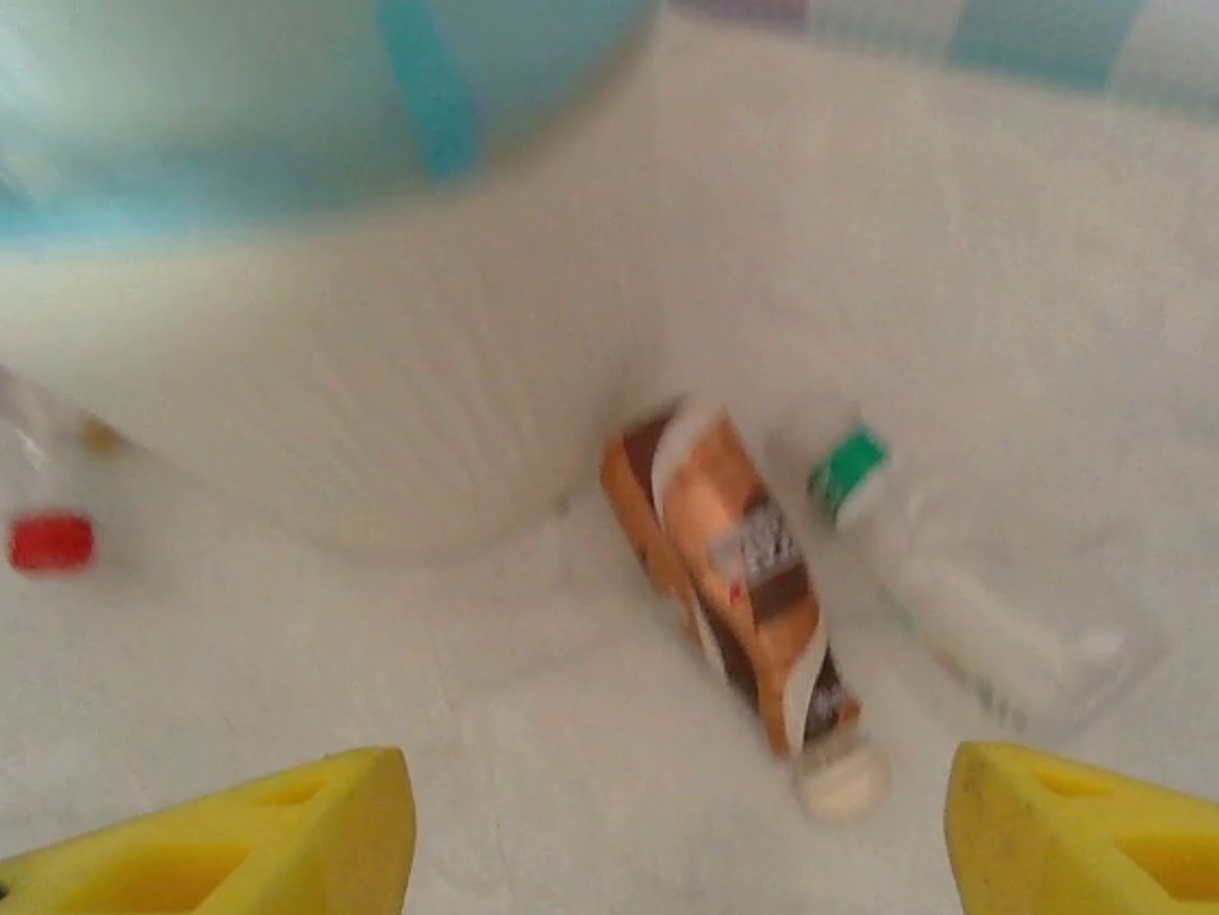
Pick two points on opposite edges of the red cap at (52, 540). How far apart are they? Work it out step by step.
Real span: about 2.5 cm
Opposite edges: (52, 514), (52, 572)
Apparent span = 572 - 514 = 58 px
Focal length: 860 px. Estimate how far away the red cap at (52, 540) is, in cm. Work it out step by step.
Depth = focal length * real span / apparent span = 860 * 2.5 / 58 = 37.1 cm
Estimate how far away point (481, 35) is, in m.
0.149
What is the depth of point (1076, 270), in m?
0.417
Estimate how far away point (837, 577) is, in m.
0.363
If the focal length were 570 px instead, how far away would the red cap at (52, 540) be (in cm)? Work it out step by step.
Depth = focal length * real span / apparent span = 570 * 2.5 / 58 = 24.6 cm
